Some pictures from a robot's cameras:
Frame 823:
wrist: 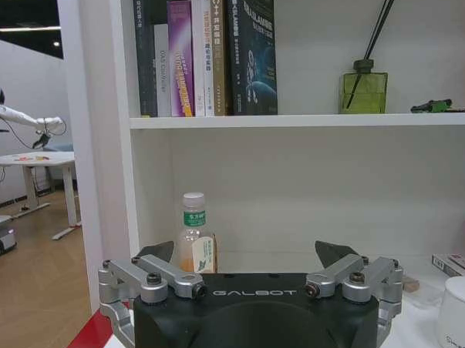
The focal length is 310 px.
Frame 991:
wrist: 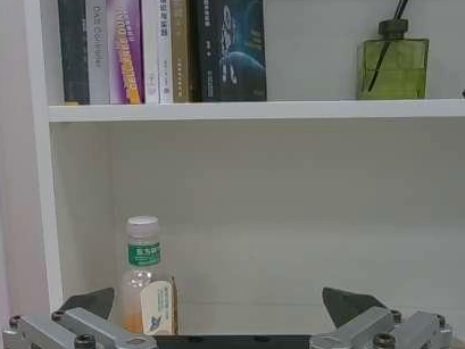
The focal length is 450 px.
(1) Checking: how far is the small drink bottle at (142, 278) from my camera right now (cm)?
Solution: 54.4 centimeters
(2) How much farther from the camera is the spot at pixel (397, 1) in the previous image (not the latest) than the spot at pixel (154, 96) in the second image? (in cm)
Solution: 9.7 centimeters
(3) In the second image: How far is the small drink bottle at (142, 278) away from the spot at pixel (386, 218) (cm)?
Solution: 42.5 centimeters
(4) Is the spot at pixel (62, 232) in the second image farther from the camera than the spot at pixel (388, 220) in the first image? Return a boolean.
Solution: False
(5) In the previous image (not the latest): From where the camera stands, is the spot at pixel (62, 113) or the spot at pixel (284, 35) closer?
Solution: The spot at pixel (284, 35)
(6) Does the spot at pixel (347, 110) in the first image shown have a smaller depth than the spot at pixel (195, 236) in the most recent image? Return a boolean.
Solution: True
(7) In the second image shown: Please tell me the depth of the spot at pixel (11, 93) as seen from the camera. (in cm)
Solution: 73.9 centimeters
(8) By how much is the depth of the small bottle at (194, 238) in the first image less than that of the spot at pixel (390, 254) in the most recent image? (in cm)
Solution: 21.1 centimeters
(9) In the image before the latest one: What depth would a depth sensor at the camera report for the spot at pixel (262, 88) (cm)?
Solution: 61.0 centimeters
